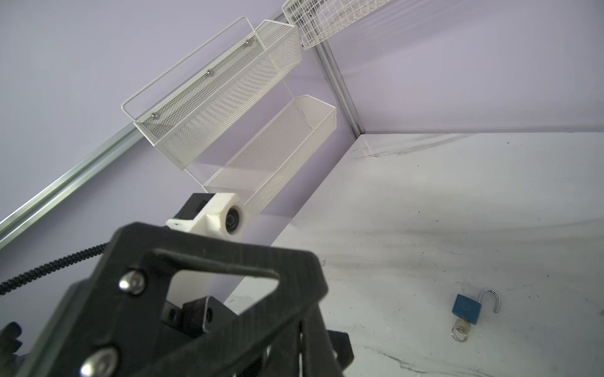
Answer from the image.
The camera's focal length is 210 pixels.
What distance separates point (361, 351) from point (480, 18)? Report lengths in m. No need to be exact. The distance is about 0.54 m.
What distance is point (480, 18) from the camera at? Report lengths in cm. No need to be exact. It's roughly 36 cm from the lens.
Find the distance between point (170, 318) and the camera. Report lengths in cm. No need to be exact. Depth: 12 cm.
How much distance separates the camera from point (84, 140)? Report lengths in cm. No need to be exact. Maybe 38 cm.
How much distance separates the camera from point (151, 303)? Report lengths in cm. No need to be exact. Roughly 7 cm from the viewpoint.
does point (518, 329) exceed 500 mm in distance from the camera no
